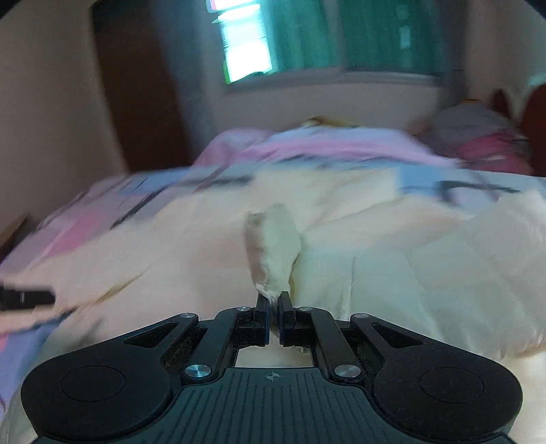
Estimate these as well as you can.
Which is closer to where the photo was taken from, pixel (425,192) or pixel (397,288)?
(a) pixel (397,288)
(b) pixel (425,192)
a
Of pixel (167,296) and pixel (386,332), which has the smaller depth?
(a) pixel (386,332)
(b) pixel (167,296)
a
What distance is pixel (284,80) from the camera at?
(a) 381 centimeters
(b) 240 centimeters
(c) 152 centimeters
c
